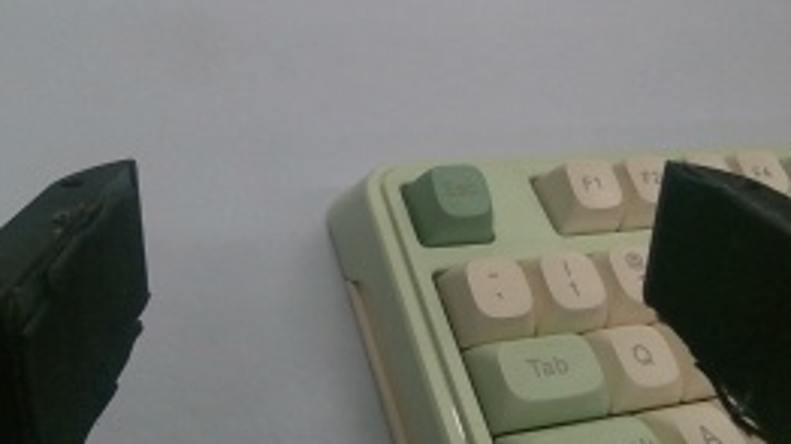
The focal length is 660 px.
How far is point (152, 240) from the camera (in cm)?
18.3
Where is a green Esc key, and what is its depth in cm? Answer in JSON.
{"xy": [448, 194], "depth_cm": 15.6}
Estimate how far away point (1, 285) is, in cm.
6.5
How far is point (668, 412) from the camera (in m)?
0.13
